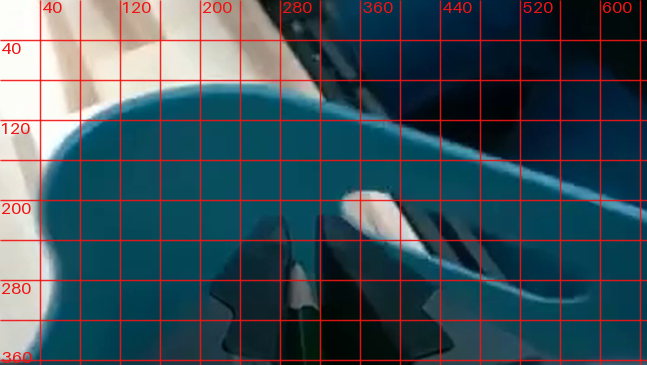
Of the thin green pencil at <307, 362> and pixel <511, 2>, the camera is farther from pixel <511, 2>.
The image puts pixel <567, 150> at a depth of 0.562 m.
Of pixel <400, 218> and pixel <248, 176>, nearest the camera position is pixel <248, 176>.
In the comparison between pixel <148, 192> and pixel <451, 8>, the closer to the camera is pixel <148, 192>.
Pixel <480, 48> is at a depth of 0.599 m.
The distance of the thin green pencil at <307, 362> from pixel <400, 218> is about 0.173 m.
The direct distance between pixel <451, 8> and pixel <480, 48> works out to 0.049 m.
